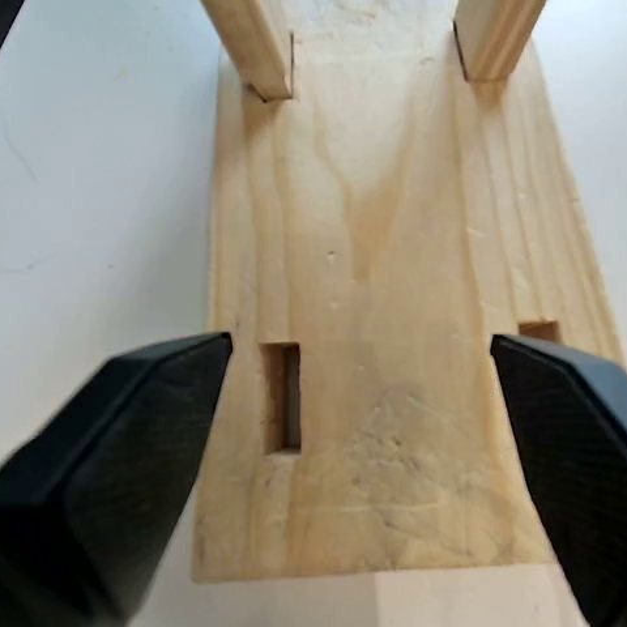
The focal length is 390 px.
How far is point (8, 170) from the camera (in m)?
0.187
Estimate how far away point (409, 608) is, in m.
0.125
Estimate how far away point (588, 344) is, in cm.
12.5
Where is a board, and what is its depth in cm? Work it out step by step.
Pixel: (397, 218)
Endpoints: (210, 284), (606, 305)
Size in the image = √((606 - 210)² + (305 - 284)²) = 397 px
Real size ≈ 13.0 cm
Distance from the camera = focal length · real size / size in the image = 390 · 13.0 / 397 = 12.8 cm
